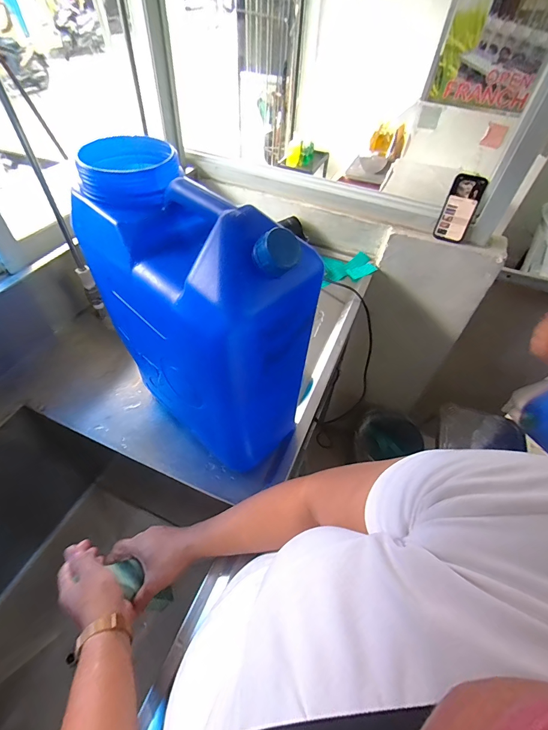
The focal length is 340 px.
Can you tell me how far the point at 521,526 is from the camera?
18.2 cm

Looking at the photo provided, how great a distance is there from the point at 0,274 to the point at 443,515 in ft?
2.855

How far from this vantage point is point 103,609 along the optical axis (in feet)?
1.342

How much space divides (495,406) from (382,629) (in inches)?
49.45

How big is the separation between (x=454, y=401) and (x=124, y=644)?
4.042 ft

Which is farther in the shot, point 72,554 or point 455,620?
point 72,554

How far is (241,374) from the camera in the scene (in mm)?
385

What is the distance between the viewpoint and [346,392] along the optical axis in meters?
1.556

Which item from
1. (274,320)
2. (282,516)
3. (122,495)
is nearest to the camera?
(274,320)

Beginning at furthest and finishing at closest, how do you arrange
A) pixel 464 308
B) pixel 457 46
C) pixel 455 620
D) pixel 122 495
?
1. pixel 457 46
2. pixel 464 308
3. pixel 122 495
4. pixel 455 620

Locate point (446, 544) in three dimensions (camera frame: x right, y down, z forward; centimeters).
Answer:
(10.2, 10.6, 20.2)

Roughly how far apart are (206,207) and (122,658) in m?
0.491

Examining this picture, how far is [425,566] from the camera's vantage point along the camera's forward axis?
0.197 m

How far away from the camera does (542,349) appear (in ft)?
2.392

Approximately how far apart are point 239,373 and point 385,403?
1.113 m

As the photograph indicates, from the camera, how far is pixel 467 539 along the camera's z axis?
7.74 inches

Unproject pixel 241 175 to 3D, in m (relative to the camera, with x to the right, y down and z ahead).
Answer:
(-0.097, -0.571, 1.031)

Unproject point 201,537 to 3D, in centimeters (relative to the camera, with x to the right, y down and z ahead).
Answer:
(-10.1, 24.1, 47.6)

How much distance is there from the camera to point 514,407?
1147mm

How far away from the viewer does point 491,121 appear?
4.158ft

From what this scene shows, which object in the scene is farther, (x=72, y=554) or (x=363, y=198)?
(x=363, y=198)

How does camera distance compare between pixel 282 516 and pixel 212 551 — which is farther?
pixel 212 551

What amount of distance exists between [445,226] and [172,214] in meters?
0.759
